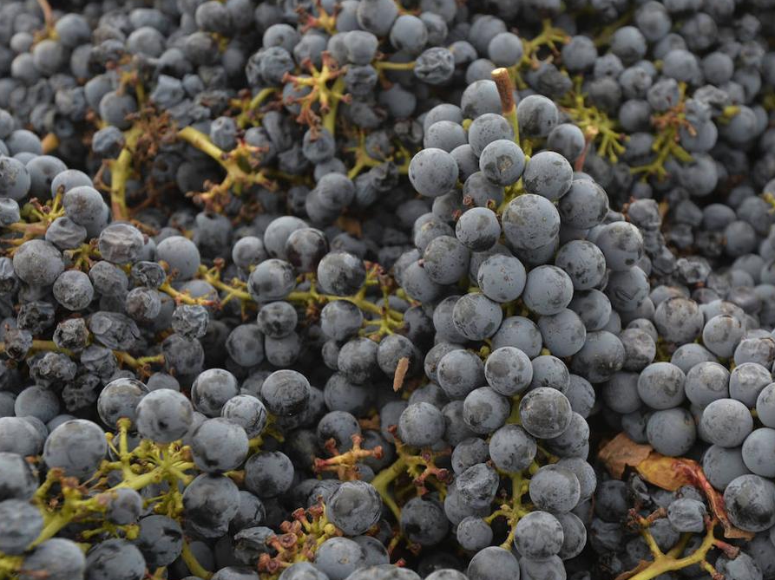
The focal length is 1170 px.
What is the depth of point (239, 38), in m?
0.352
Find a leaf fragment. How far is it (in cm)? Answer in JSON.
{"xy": [666, 474], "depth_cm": 28.7}
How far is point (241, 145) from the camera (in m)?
0.324
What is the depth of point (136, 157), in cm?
34.1
